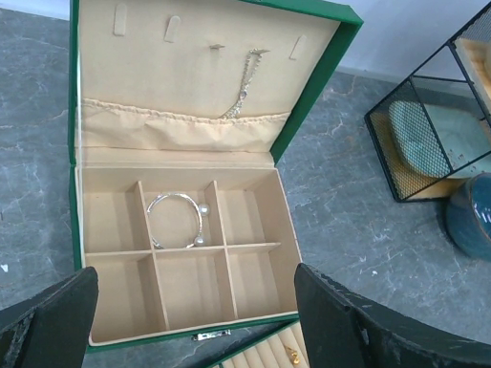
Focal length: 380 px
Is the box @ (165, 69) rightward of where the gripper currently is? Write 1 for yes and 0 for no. 0
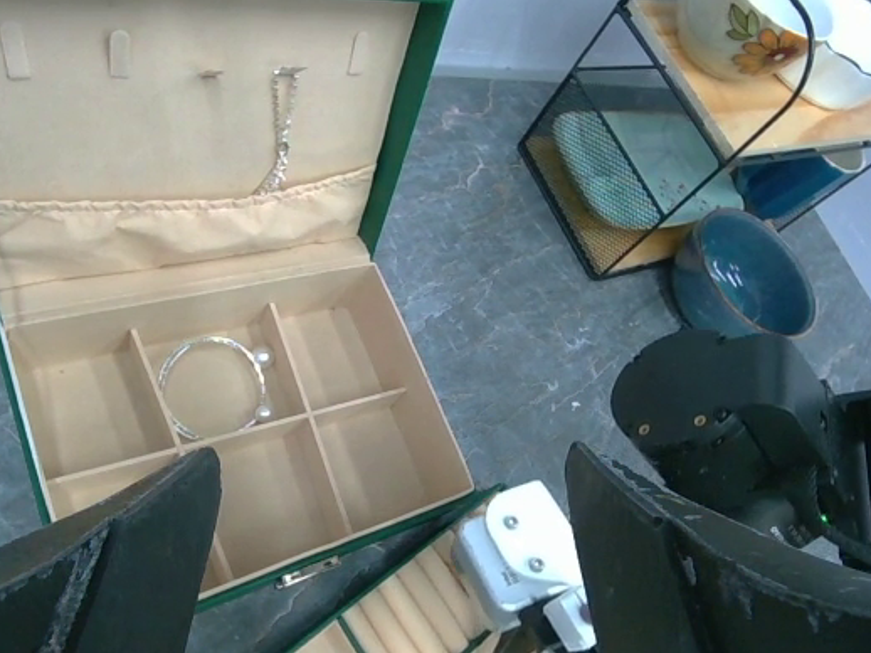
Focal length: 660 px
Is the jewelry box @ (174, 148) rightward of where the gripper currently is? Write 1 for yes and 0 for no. 0
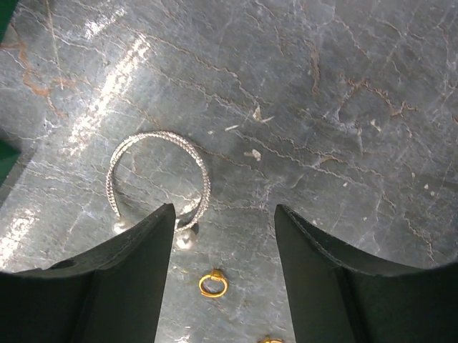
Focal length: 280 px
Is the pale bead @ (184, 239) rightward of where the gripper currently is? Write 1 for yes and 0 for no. 0
